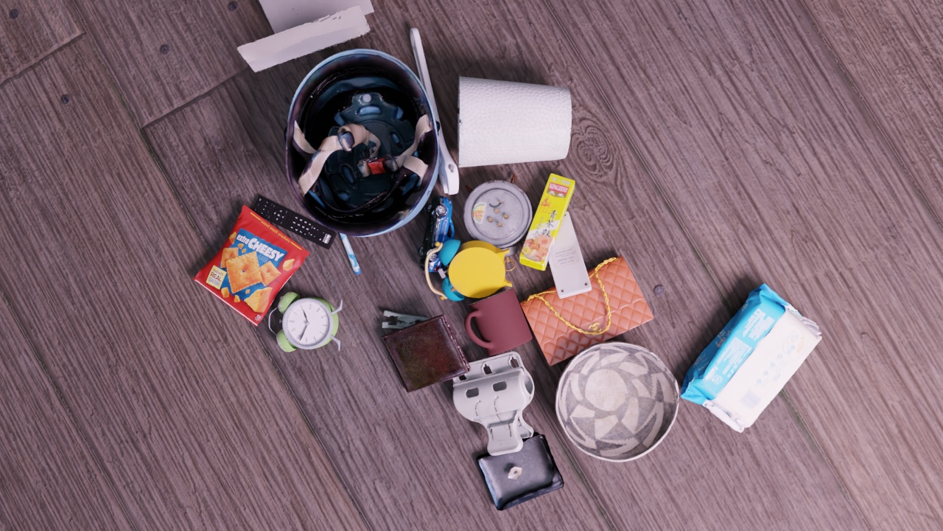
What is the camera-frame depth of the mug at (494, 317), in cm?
101.9
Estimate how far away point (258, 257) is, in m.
1.050
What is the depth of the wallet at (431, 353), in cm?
103.6
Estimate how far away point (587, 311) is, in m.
1.003
